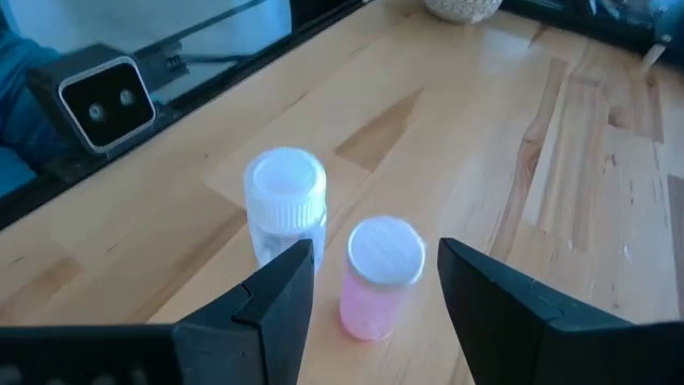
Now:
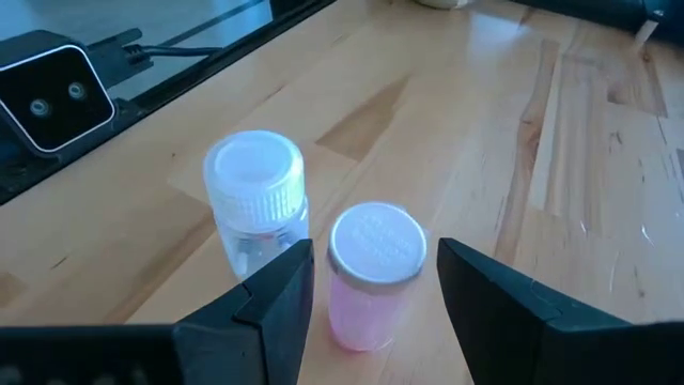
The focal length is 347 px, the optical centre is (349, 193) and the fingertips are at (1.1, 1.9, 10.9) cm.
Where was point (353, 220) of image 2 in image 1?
[366, 232]
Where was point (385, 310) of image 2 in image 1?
[388, 307]
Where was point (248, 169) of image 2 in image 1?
[280, 183]
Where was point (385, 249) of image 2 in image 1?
[391, 257]
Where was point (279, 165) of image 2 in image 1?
[306, 181]
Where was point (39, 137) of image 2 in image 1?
[92, 136]
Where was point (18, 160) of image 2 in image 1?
[70, 154]
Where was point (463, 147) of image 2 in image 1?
[466, 163]
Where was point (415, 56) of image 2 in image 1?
[428, 71]
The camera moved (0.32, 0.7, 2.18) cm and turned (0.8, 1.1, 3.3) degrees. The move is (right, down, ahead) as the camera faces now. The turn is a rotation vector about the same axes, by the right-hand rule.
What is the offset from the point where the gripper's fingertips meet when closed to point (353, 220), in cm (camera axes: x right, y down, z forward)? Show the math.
Match in image 1: (366, 232)
Lens distortion: small
Corrected for the turn = (366, 232) rotated by (-0.8, -1.1, -3.3) degrees = (362, 236)
Shift in y = 236 - 220 = 16 px
Pixels from centre = 236 - 193 = 43 px
Depth = (focal length × move down - pixels from centre × move ahead) / shift = (347 × 0.7 - 43 × 2.18) / 16 = (242.9 - 93.74) / 16 = 149.16 / 16 = 9.3 cm
Right of the camera = (x - centre x) × depth / focal length = (353 - 349) × 9.3 / 347 = 0.1 cm
Down from the camera = (y - centre y) × depth / focal length = (220 - 193) × 9.3 / 347 = 0.7 cm
From the fingertips = (right, down, depth) - fingertips = (0.1, 0.7, 9.3) - (1.1, 1.9, 10.9) = (-1.0, -1.2, -1.6) cm
If I closed now, would that point be between the fingertips? maybe
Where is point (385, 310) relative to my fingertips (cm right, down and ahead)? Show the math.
Match in image 1: (388, 307)
Lens distortion: small
Corrected for the turn = (388, 307) rotated by (-0.8, -1.1, -3.3) degrees = (388, 310)
Shift in x = 388 - 385 = 3 px, too small to triangulate
Depth ≈ 10.0 cm
Right of the camera = (x - centre x) × depth / focal length = (385 - 349) × 10.0 / 347 = 1.0 cm
Down from the camera = (y - centre y) × depth / focal length = (310 - 193) × 10.0 / 347 = 3.4 cm
From the fingertips = (right, down, depth) - fingertips = (1.0, 3.4, 10.0) - (1.1, 1.9, 10.9) = (-0.1, 1.5, -0.9) cm
If I closed now, would that point be between the fingertips? maybe
